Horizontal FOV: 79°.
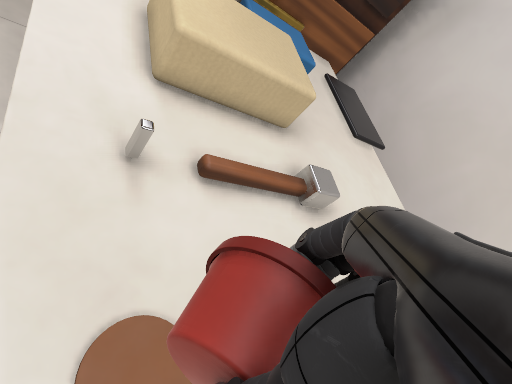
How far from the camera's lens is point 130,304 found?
10.29 inches

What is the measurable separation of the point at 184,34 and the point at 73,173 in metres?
0.215

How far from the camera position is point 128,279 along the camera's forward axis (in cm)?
27.1

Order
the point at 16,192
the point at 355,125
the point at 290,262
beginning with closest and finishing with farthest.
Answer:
1. the point at 290,262
2. the point at 16,192
3. the point at 355,125

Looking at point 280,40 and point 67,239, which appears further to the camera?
point 280,40

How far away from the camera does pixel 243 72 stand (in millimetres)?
448

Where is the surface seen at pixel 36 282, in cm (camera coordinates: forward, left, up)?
(23.0, 16.3, -6.7)

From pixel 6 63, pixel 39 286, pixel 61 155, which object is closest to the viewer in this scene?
pixel 39 286

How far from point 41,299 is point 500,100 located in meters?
0.960

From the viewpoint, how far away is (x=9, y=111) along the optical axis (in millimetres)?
285

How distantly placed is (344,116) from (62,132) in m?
0.672

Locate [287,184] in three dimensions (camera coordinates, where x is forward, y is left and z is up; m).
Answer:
(0.451, -0.046, 0.011)

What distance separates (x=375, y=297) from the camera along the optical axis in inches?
2.86

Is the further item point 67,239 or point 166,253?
point 166,253

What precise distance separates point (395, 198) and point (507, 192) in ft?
0.810

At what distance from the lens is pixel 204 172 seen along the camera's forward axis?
376 millimetres

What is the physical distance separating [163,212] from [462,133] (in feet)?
2.659

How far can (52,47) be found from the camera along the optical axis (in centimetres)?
35.4

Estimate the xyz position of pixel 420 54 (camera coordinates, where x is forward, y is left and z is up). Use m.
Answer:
(0.924, -0.491, 0.410)

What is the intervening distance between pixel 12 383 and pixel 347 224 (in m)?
0.232

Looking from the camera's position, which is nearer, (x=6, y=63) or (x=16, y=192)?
(x=16, y=192)

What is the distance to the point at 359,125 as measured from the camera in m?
0.814

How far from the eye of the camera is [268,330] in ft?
0.380
